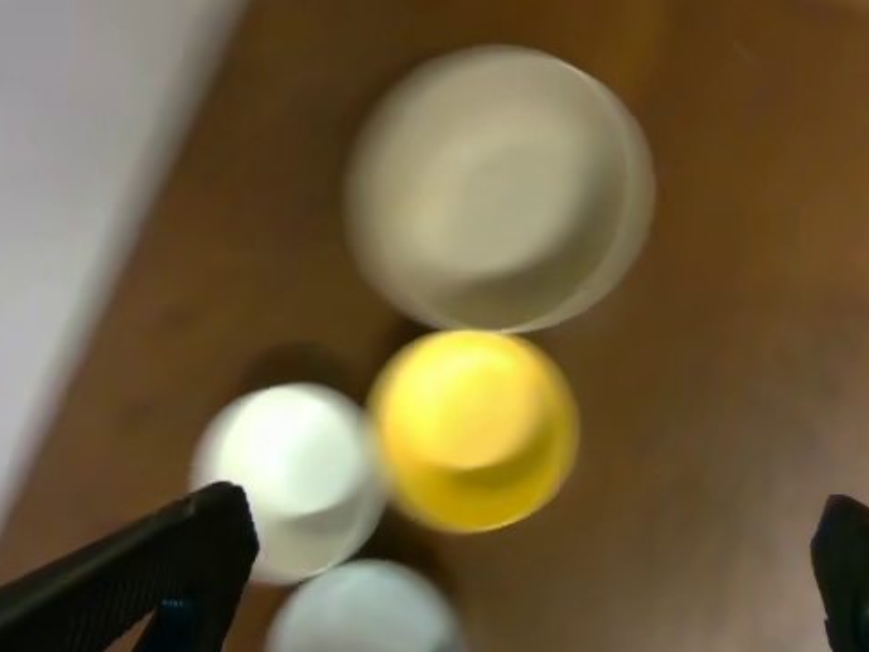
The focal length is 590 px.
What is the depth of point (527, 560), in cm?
37.6
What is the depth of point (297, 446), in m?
0.413
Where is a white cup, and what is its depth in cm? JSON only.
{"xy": [362, 609], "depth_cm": 39.4}
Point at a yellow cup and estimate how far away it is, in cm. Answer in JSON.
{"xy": [471, 404], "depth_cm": 39.1}
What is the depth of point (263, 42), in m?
0.449
